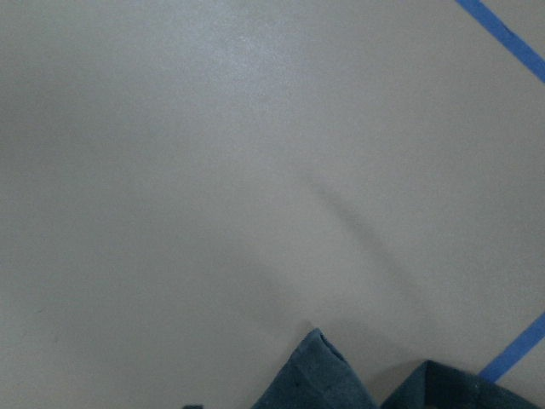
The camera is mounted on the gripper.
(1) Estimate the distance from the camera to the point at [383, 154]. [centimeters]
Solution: 23.4 cm
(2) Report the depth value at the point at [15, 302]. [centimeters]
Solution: 24.7 cm
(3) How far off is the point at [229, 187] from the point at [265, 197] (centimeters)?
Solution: 2.3 cm
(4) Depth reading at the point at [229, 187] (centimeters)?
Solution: 24.0 cm
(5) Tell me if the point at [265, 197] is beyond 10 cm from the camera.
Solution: Yep
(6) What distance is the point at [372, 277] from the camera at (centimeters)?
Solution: 22.9 cm
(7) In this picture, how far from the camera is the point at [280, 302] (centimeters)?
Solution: 23.1 cm
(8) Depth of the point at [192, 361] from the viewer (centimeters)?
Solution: 23.1 cm
